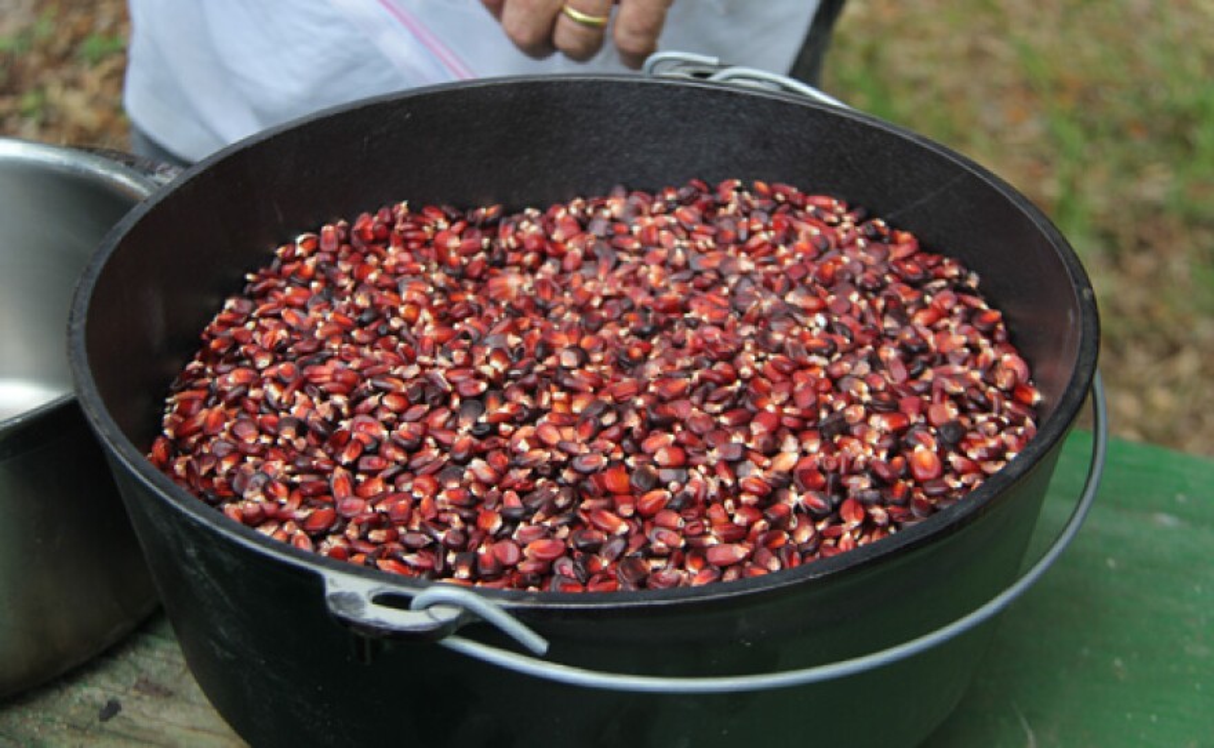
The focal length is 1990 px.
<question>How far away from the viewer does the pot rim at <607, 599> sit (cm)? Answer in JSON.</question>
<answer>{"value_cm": 58.0}</answer>
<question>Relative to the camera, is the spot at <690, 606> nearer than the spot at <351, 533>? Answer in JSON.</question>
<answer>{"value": true}</answer>
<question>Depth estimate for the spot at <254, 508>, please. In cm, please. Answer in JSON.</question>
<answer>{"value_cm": 70.2}</answer>
